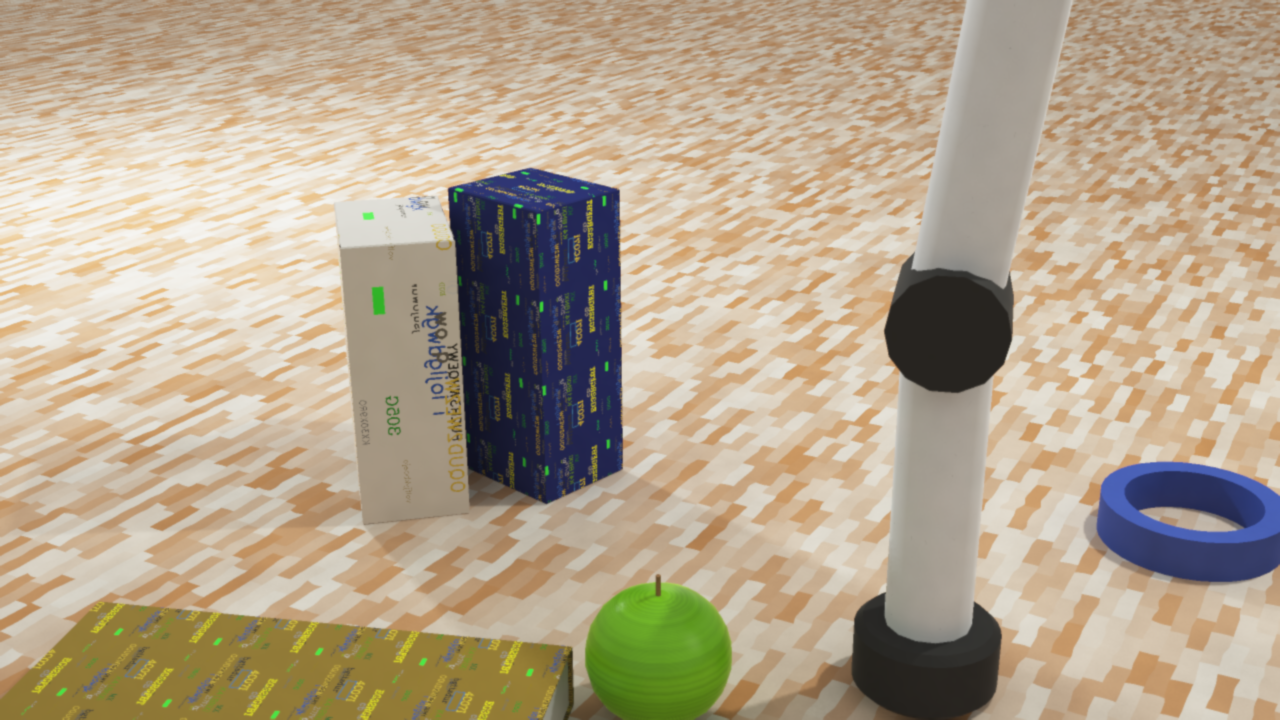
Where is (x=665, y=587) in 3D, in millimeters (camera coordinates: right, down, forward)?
(12, 105, 679)

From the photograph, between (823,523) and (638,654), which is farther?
(823,523)

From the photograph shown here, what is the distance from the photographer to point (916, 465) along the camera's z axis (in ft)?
2.15

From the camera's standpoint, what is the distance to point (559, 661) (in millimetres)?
676

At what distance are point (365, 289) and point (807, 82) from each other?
4.629ft

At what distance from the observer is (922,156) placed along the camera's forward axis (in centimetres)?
170.6

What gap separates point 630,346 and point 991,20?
23.32 inches

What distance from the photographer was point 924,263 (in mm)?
627

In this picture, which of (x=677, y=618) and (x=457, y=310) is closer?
(x=677, y=618)

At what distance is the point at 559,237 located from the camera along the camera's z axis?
0.84 metres

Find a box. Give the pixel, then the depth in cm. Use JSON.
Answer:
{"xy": [540, 329], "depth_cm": 85.1}

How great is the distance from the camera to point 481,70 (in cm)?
222.9

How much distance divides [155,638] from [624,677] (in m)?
0.23

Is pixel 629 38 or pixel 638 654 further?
pixel 629 38

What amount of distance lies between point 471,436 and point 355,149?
0.91 meters

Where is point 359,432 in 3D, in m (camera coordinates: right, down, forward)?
(-0.161, 0.042, 0.848)

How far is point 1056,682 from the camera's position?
0.71 metres

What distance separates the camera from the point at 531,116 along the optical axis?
1923 millimetres
